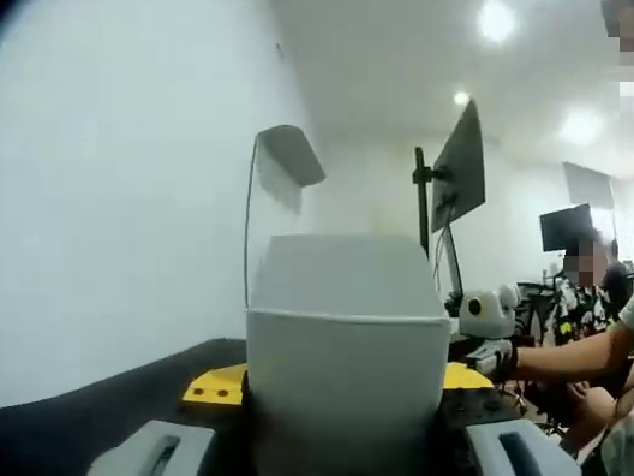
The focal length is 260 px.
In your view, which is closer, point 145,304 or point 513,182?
point 145,304

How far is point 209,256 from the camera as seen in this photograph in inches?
28.53

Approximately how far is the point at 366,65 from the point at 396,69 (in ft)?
0.76

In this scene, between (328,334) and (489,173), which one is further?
(489,173)

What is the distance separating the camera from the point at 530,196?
84.82 inches

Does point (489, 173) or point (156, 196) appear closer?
point (156, 196)

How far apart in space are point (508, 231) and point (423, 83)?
1743 millimetres

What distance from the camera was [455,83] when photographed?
1571 mm

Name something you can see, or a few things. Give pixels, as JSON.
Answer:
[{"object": "seated person", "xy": [581, 309]}]

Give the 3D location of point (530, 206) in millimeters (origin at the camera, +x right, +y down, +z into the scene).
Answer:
(2437, -421, 2145)

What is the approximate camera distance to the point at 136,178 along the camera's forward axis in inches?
17.02

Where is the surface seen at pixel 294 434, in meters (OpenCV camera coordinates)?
(-0.010, 0.074, 0.075)

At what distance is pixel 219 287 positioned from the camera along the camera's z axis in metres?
0.77

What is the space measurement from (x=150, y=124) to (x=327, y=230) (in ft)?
6.58

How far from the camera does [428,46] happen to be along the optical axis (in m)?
1.26

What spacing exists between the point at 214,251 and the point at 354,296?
0.75 meters

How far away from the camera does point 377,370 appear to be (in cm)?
7.1

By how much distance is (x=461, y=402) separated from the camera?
0.06 metres
